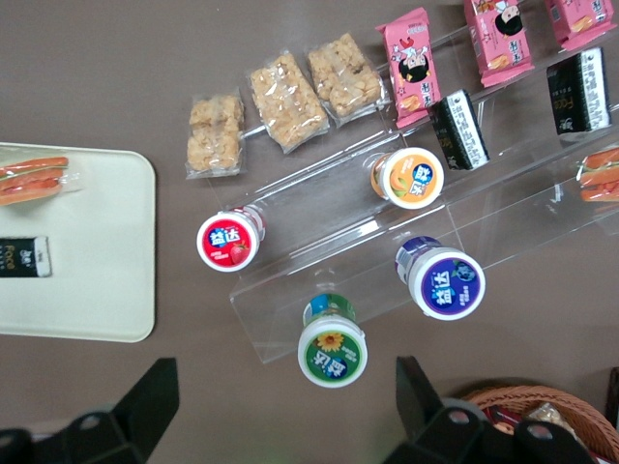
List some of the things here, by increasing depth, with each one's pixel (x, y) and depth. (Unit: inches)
1. purple lidded snack cup: [448, 284], 11.1 in
2. green lidded snack cup: [333, 350], 11.4 in
3. packaged sandwich: [598, 176], 13.0 in
4. black snack package: [577, 85], 13.7 in
5. black snack package: [454, 120], 13.7 in
6. pink snack package: [497, 32], 16.1 in
7. pink snack package: [406, 39], 16.2 in
8. packaged sandwich: [30, 179], 18.0 in
9. black snack package: [25, 256], 19.2 in
10. brown wicker basket: [588, 423], 19.6 in
11. white tray: [101, 286], 20.5 in

